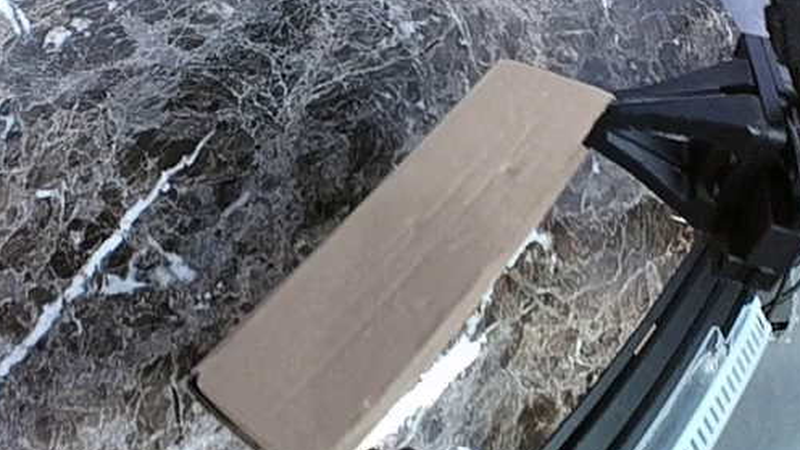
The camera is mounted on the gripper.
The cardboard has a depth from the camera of 0.168 metres.
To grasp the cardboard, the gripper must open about 0.052 metres.
